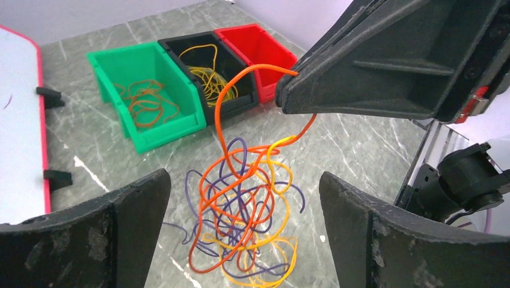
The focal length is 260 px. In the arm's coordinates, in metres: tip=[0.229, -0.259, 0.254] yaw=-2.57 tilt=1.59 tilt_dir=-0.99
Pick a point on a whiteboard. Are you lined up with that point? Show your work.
Whiteboard: pixel (23, 160)
Spot straight below the gripper: (206, 277)
Offset right in the image ≈ -0.248 m
Offset up in the image ≈ 0.106 m
Image right, in the arm's axes = (cos(yaw), sin(yaw)) = (cos(-2.57), sin(-2.57)) = (-0.841, -0.541)
Image up, in the arm's axes = (-sin(yaw), cos(yaw)) = (0.541, -0.841)
Move = offset right × image right + offset up × image up = -0.248 × (-0.841, -0.541) + 0.106 × (0.541, -0.841) = (0.266, 0.045) m
New position = tip + move = (0.229, -0.259) + (0.266, 0.045) = (0.495, -0.214) m
Length of the move = √(0.266² + 0.045²) = 0.270 m
Lined up (within 0.02 m)? 0.270 ≥ 0.02, so no
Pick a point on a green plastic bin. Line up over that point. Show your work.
Green plastic bin: pixel (126, 65)
Spot straight below the gripper: (206, 277)
Offset right in the image ≈ -0.189 m
Offset up in the image ≈ 0.315 m
Image right, in the arm's axes = (cos(yaw), sin(yaw)) = (cos(-2.57), sin(-2.57)) = (-0.841, -0.541)
Image up, in the arm's axes = (-sin(yaw), cos(yaw)) = (0.541, -0.841)
Move = offset right × image right + offset up × image up = -0.189 × (-0.841, -0.541) + 0.315 × (0.541, -0.841) = (0.329, -0.163) m
New position = tip + move = (0.229, -0.259) + (0.329, -0.163) = (0.558, -0.422) m
Length of the move = √(0.329² + (-0.163)²) = 0.367 m
Lined up before the move (within 0.02 m)? 0.367 ≥ 0.02, so no
